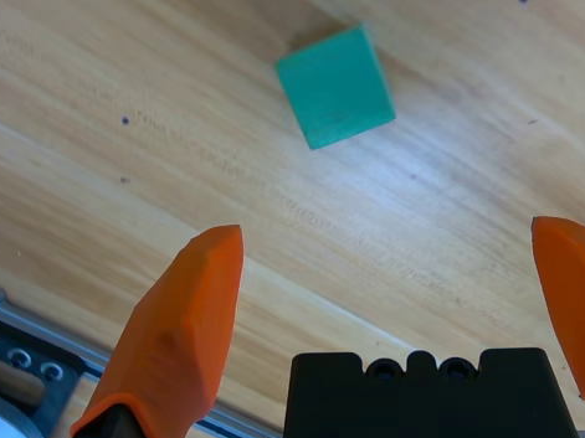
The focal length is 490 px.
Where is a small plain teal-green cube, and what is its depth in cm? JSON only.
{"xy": [332, 78], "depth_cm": 20.4}
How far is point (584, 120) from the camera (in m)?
0.246
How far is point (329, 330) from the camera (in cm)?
30.7
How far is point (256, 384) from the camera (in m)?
0.329
